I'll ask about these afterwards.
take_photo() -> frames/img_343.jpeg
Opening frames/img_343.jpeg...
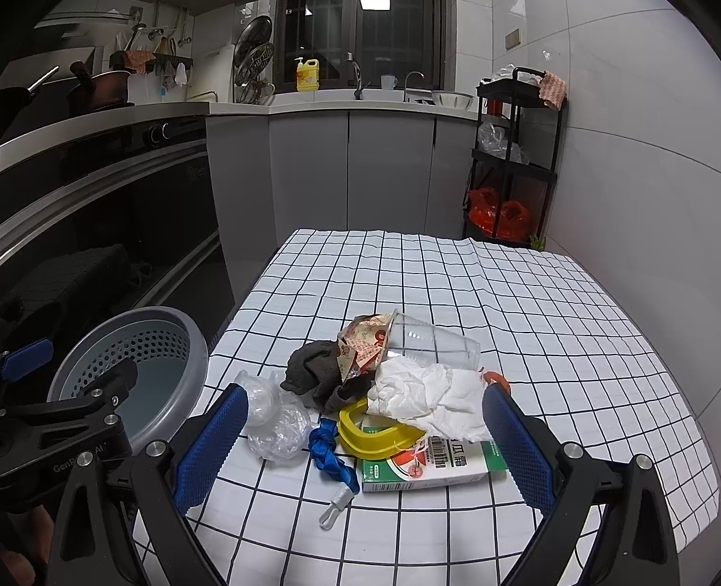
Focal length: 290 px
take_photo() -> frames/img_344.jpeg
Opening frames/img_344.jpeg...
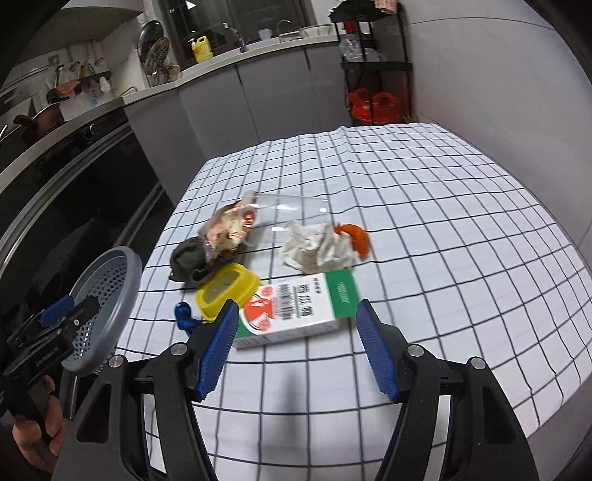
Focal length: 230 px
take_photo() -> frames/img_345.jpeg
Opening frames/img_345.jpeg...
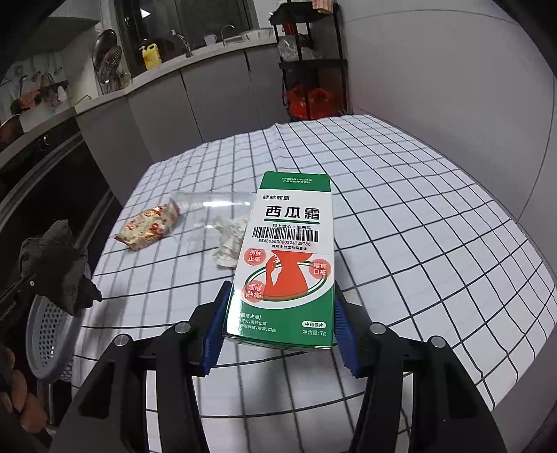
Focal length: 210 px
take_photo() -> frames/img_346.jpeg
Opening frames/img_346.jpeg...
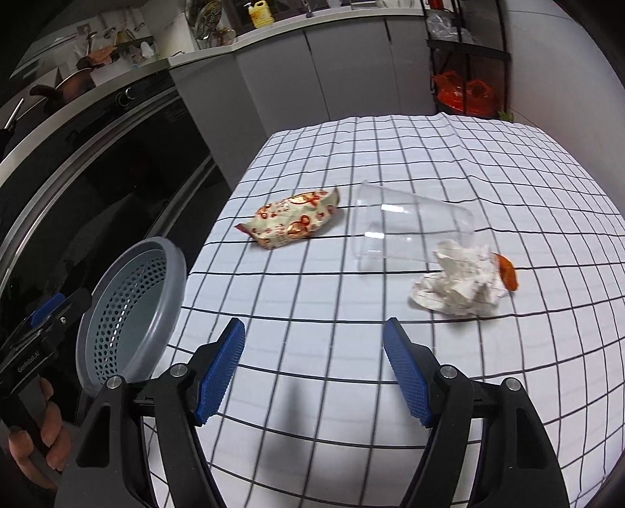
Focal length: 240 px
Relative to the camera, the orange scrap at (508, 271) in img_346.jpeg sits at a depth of 6 inches.
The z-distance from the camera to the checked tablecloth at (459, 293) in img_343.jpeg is 17 inches.
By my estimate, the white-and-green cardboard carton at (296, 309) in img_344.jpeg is 7 inches from the camera.
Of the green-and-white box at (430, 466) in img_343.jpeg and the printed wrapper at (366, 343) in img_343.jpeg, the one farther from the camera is the printed wrapper.
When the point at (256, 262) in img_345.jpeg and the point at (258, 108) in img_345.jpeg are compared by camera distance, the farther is the point at (258, 108) in img_345.jpeg.
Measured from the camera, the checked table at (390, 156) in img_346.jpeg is 13 inches away.
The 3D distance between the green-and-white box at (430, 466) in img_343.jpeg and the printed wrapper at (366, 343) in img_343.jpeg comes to 5 inches.
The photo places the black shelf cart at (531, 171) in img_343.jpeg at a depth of 30 inches.
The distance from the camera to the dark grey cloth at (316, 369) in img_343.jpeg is 10 inches.
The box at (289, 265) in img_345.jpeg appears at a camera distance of 4 inches.
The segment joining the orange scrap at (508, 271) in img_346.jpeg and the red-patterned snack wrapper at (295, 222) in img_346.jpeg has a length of 8 inches.
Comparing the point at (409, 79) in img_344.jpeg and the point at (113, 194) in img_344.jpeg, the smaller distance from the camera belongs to the point at (113, 194) in img_344.jpeg.
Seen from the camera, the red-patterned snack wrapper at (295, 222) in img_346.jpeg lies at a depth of 10 inches.
